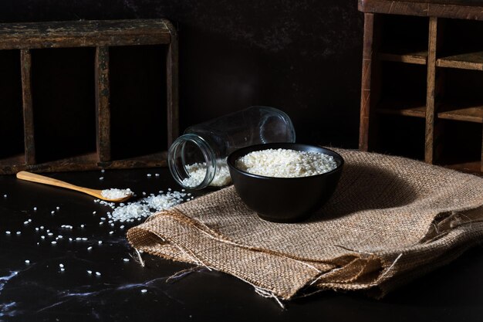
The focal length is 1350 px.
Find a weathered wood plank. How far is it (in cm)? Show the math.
Location: (430, 91)
Endpoints: (429, 162), (432, 17)
Span in the image = sqrt((432 - 429)^2 + (162 - 17)^2) = 145 px
Actual span: about 16.4 cm
Distance from the camera = focal length * actual span / span in the image = 1350 * 16.4 / 145 = 152.7 cm
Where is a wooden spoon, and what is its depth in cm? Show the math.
Location: (67, 185)
Endpoints: (17, 173), (128, 198)
Span in the image = sqrt((128 - 17)^2 + (198 - 173)^2) = 114 px
Actual span: about 13.3 cm
Distance from the camera = focal length * actual span / span in the image = 1350 * 13.3 / 114 = 157.5 cm
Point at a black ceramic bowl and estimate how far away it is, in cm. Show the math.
Location: (285, 189)
Endpoints: (234, 184), (336, 186)
Span in the image = sqrt((336 - 234)^2 + (186 - 184)^2) = 102 px
Actual span: about 10.5 cm
Distance from the camera = focal length * actual span / span in the image = 1350 * 10.5 / 102 = 139.0 cm
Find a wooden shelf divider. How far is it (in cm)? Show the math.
Location: (103, 105)
Endpoints: (103, 46), (103, 161)
Span in the image = 161 - 46 = 115 px
Actual span: about 13.4 cm
Distance from the camera = focal length * actual span / span in the image = 1350 * 13.4 / 115 = 157.3 cm
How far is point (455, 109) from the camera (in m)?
1.55
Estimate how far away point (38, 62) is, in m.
1.64
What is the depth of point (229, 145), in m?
1.55
